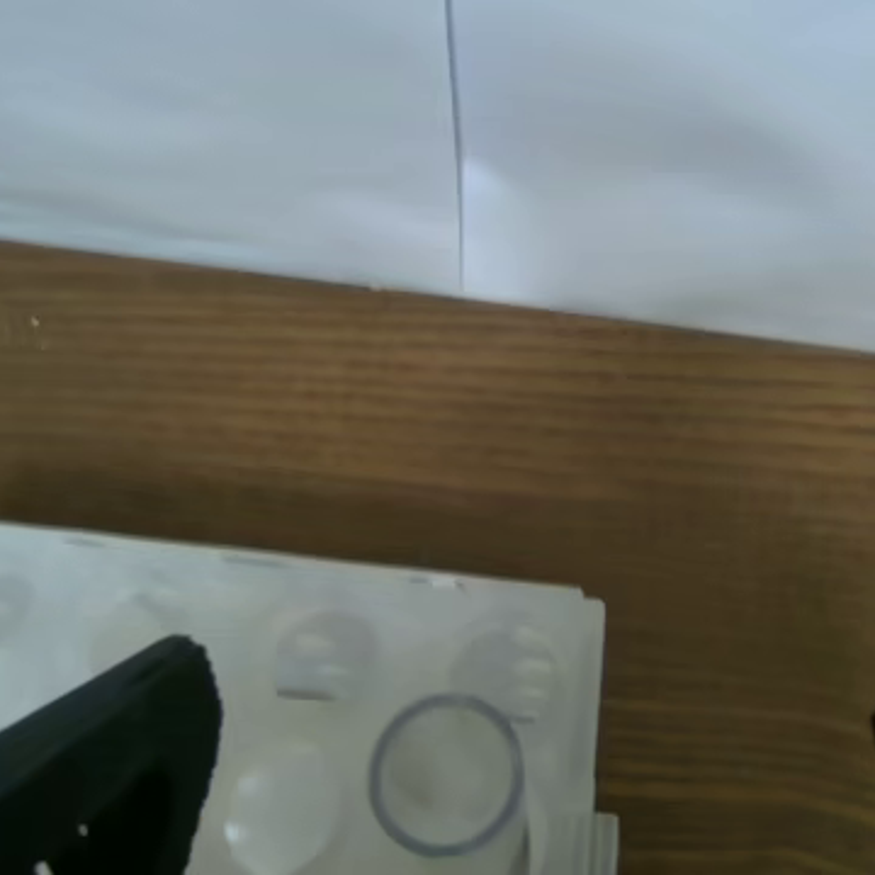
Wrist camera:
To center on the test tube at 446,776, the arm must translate left.
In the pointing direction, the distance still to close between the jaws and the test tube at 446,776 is 0.7 cm.
